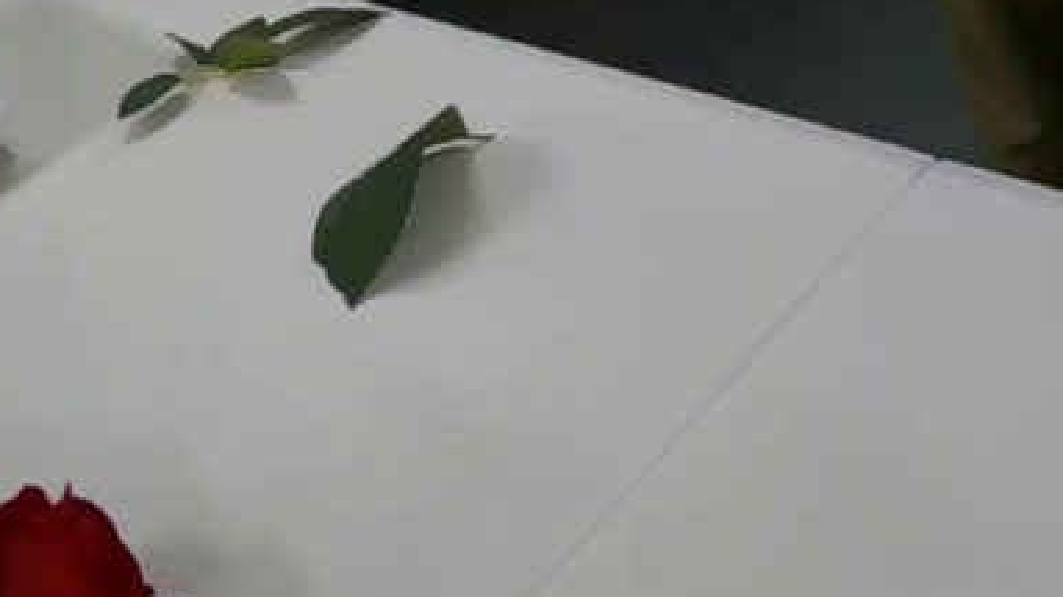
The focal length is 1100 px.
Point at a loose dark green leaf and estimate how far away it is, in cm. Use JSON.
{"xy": [373, 206], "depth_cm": 46.9}
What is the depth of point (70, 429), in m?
0.456
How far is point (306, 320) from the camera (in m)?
0.460
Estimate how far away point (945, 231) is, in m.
0.386
